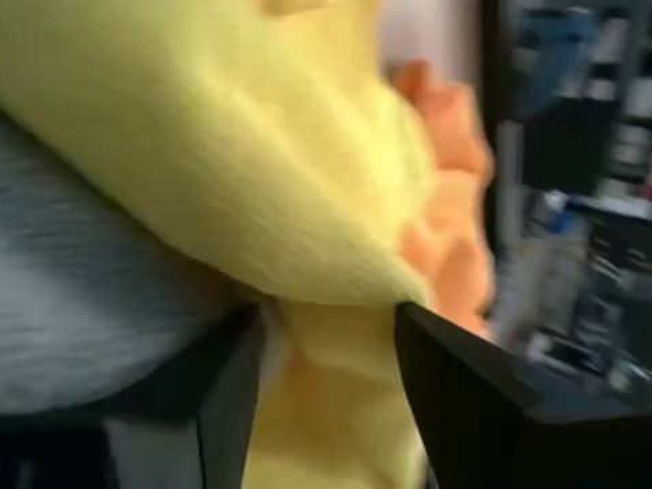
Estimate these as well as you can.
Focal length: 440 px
**Question:** Point [476, 60] — depth? Use millimeters. Answer in JSON.
**Answer:** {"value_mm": 316}

**Question:** Point [200, 213] — depth? Use millimeters. Answer in JSON.
**Answer:** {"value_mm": 81}

**Question:** Point [436, 401] — depth? Use millimeters. Answer in JSON.
**Answer:** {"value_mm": 85}

**Question:** Point [227, 245] — depth? Use millimeters. Answer in JSON.
**Answer:** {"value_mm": 85}

**Question:** Point [436, 383] — depth? Use millimeters. Answer in JSON.
**Answer:** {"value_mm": 84}

**Question:** Point [207, 355] — depth? Use millimeters. Answer in JSON.
**Answer:** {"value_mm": 75}

**Question:** Using depth, how far is point [207, 347] from point [200, 213]? Use millimeters. Answer in JSON.
**Answer:** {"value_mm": 24}

